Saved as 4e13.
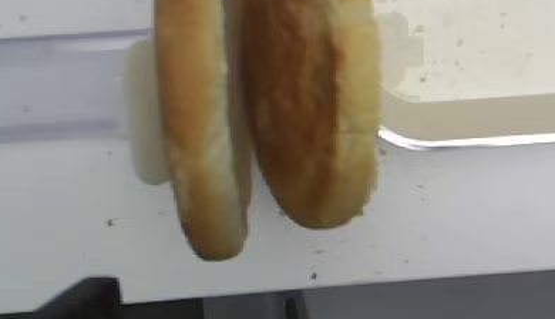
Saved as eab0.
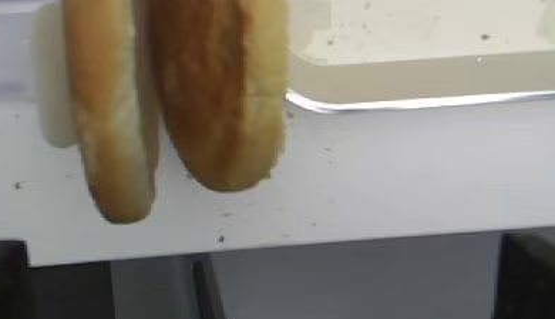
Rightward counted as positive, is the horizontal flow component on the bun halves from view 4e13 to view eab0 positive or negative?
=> negative
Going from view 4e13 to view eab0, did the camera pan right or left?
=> right
